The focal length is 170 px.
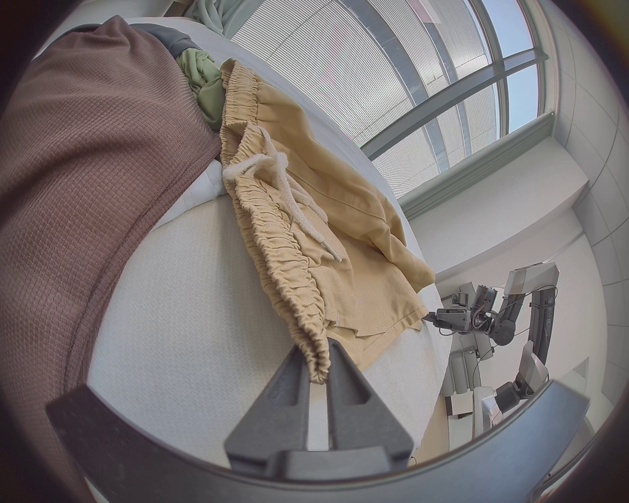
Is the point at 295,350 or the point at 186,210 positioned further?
the point at 186,210

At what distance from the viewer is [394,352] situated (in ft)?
0.671

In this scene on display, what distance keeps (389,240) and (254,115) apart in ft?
0.701

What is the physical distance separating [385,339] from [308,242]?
0.523 feet

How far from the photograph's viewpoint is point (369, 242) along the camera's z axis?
0.232 m

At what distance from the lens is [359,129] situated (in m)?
1.170

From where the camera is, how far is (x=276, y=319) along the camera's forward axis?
10.9 cm

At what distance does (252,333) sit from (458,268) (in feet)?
7.941

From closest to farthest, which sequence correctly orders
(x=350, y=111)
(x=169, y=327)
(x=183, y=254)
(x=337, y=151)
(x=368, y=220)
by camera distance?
(x=169, y=327), (x=183, y=254), (x=368, y=220), (x=337, y=151), (x=350, y=111)

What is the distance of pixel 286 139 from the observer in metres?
0.137

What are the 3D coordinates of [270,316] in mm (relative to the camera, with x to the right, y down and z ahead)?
(-29, 43, 108)

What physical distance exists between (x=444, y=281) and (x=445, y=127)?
1.945 metres

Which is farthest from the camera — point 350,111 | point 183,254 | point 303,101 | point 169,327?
point 350,111

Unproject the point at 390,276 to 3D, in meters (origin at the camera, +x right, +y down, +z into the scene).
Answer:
(0.113, 0.036, 0.236)

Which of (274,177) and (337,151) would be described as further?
(337,151)

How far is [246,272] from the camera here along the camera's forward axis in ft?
0.358

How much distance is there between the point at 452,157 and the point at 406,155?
0.589 meters

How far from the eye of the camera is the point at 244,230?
0.323 ft

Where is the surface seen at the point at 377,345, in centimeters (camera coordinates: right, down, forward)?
(7.2, 10.5, 17.0)

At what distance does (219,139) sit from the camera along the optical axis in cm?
11.9

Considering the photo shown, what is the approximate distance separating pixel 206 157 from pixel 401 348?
0.330 meters

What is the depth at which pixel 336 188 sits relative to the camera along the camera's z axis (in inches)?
6.42

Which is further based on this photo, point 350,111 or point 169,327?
point 350,111
